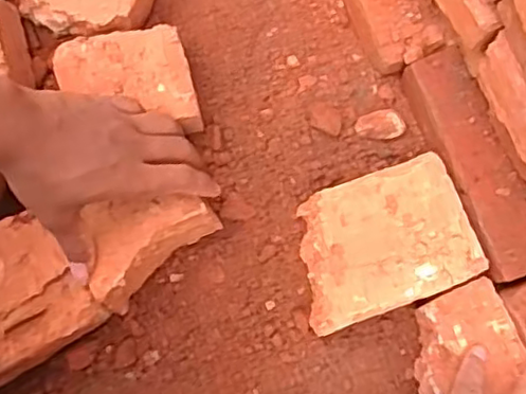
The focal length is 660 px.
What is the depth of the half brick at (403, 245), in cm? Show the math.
Endpoints: (309, 324), (487, 258)
True span ≈ 15.3 cm
Apparent span = √((487 - 309)² + (324 - 258)²) = 190 px
Distance = focal length × true span / apparent span = 660 × 15.3 / 190 = 53.1 cm
